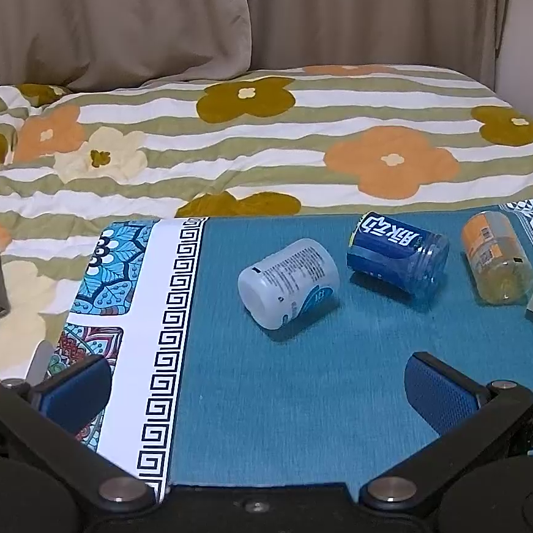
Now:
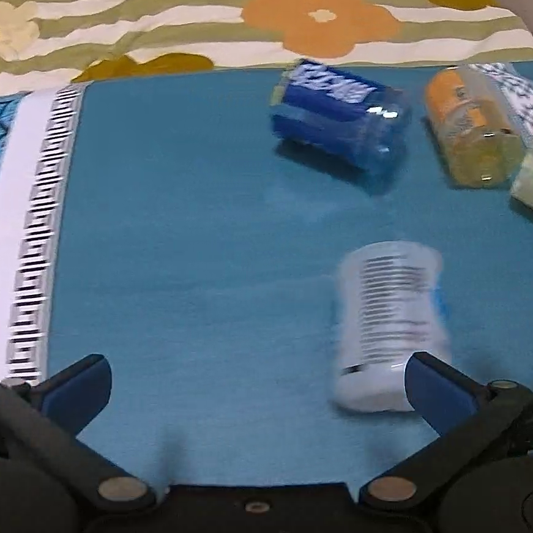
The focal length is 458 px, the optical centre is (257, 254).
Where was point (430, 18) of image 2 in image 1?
[486, 157]
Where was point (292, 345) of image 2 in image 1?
[355, 414]
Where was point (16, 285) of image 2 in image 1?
[155, 362]
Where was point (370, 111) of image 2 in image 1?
[417, 250]
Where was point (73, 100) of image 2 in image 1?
[196, 232]
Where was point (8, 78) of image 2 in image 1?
[122, 200]
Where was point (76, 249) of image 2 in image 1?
[202, 341]
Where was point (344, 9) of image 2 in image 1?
[411, 153]
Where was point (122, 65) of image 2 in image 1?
[223, 200]
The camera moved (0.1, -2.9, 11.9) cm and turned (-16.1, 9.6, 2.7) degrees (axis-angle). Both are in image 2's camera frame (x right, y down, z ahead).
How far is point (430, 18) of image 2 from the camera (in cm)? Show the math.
In image 1: (486, 157)
Lens distortion: too large to triangulate
Depth: about 77.7 cm
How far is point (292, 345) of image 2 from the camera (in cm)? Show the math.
In image 1: (355, 414)
Lens distortion: too large to triangulate
Depth: about 25.9 cm
